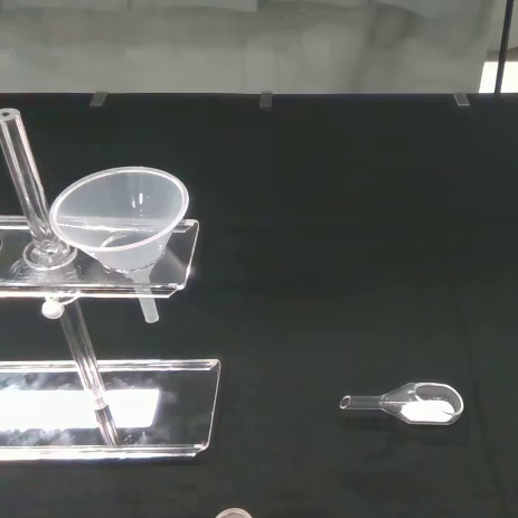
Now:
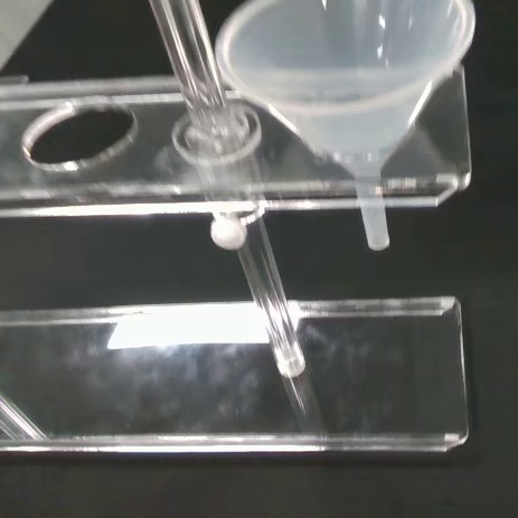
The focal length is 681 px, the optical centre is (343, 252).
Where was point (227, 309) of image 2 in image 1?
[57, 364]
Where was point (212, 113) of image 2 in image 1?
[47, 239]
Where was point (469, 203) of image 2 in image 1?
[239, 293]
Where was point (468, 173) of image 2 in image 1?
[183, 283]
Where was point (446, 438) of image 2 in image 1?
[195, 447]
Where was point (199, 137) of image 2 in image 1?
[39, 253]
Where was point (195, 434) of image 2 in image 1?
[24, 447]
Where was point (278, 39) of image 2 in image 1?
[91, 203]
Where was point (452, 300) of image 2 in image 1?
[216, 361]
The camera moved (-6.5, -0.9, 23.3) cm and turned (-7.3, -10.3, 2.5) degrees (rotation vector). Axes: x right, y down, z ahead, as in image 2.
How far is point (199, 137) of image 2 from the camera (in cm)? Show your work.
Same point in image 1: (39, 253)
Lens distortion: small
Corrected for the turn = (39, 253) rotated by (7.3, 10.3, -2.5) degrees = (173, 178)
Shift in y = 178 − 137 = 41 px
Pixels from centre = 178 − 252 = -74 px
Depth = (focal length × move down − pixels from centre × move ahead) / shift = (681 × (-0.9) − (-74) × 23.3) / 41 = (-612.9 − (-1724.2)) / 41 = 1111.3 / 41 = 27.1 cm
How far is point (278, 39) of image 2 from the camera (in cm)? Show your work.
Same point in image 1: (91, 203)
Lens distortion: small
Corrected for the turn = (91, 203) rotated by (7.3, 10.3, -2.5) degrees = (216, 127)
Shift in y = 127 − 39 = 88 px
Pixels from centre = 127 − 252 = -125 px
Depth = (focal length × move down − pixels from centre × move ahead) / shift = (681 × (-0.9) − (-125) × 23.3) / 88 = (-612.9 − (-2912.5)) / 88 = 2299.6 / 88 = 26.1 cm
